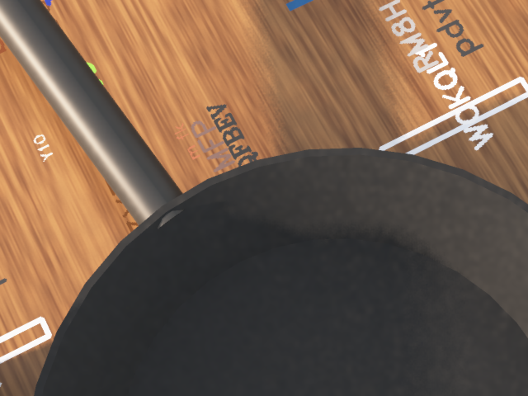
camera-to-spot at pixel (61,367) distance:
35.7 centimeters
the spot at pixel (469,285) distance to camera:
40.4 centimeters
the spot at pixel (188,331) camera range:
39.8 centimeters
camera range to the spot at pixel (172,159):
42.4 centimeters
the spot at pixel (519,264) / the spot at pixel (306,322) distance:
9.1 centimeters
